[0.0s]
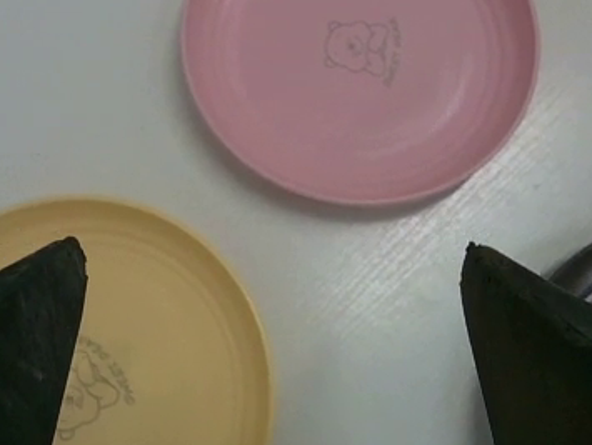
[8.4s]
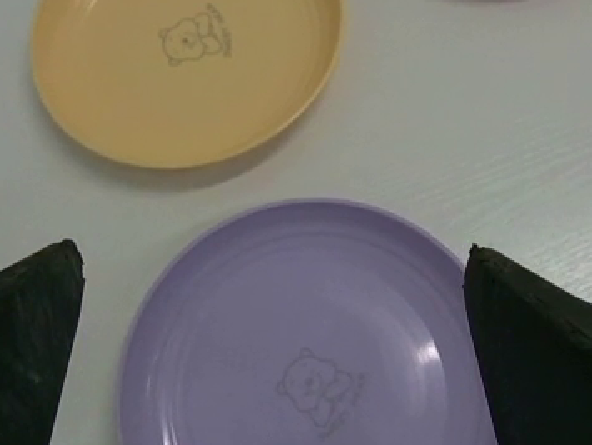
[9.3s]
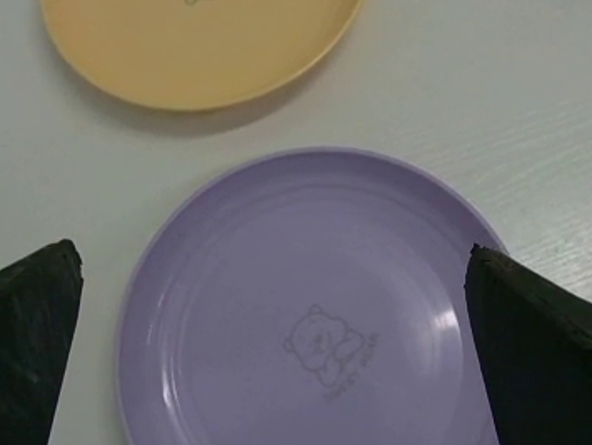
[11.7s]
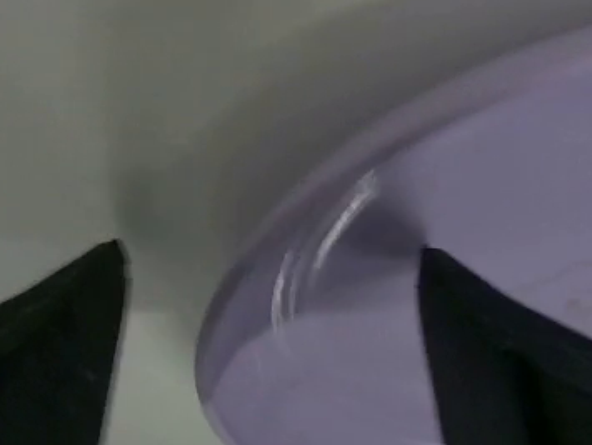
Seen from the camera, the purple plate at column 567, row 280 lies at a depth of 15 cm.
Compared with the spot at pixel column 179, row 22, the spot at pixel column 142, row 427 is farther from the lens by 12 cm.
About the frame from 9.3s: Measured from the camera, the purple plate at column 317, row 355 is 33 cm away.
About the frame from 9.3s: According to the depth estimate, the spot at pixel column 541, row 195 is 34 cm from the camera.
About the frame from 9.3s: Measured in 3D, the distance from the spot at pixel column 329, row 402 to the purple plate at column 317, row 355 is 2 cm.
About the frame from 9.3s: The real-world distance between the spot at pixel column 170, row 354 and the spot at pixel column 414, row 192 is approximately 15 cm.
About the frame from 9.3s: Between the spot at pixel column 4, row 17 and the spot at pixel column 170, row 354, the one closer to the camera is the spot at pixel column 170, row 354.
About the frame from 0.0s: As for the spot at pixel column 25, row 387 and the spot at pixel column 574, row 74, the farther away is the spot at pixel column 574, row 74.
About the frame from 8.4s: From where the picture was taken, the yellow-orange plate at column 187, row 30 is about 42 cm away.
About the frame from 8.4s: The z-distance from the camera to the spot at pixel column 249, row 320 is 36 cm.
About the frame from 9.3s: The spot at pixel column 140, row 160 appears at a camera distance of 37 cm.
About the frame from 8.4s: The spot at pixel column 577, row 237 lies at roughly 36 cm from the camera.
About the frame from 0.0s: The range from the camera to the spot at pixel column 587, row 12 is 39 cm.
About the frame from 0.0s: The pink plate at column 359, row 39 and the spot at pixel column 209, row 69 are 9 cm apart.
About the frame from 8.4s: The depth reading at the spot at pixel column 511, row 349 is 12 cm.
